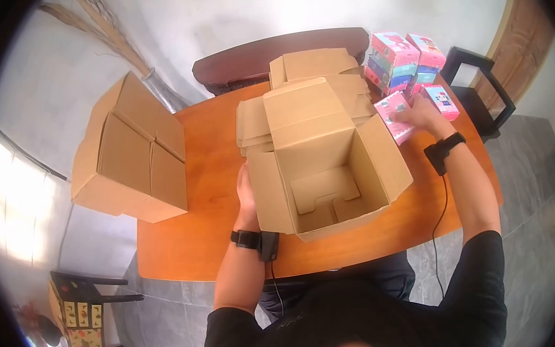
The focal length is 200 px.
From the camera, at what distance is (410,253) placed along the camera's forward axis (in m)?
0.976

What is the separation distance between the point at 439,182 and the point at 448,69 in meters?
0.991

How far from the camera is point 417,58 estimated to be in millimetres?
335

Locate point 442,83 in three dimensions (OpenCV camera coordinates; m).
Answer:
(0.625, -0.358, 0.505)

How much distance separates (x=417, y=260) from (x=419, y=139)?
0.987 meters

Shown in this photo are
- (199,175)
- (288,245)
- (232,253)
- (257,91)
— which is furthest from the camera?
(257,91)

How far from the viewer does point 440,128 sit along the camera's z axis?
0.904 feet

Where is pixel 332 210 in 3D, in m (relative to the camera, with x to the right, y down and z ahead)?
(0.120, 0.081, 0.420)

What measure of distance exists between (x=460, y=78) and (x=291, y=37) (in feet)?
3.857

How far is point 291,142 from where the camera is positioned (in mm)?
346

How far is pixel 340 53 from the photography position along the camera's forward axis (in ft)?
1.757

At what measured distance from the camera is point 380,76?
445mm

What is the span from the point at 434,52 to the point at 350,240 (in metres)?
0.514

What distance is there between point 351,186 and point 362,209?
6.0cm

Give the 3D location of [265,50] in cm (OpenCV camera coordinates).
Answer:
(-5.9, -53.8, 74.9)

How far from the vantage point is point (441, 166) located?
1.010 ft

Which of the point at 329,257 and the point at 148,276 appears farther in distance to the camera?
the point at 148,276

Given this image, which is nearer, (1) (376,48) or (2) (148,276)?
(1) (376,48)

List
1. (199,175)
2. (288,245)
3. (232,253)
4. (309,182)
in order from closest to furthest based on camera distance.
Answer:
(232,253) → (288,245) → (309,182) → (199,175)

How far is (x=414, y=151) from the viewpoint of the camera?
40.6cm

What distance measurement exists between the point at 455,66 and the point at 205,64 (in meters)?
1.422

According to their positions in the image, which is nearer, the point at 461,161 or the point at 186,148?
the point at 461,161

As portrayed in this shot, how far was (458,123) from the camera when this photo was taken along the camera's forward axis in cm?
39.6
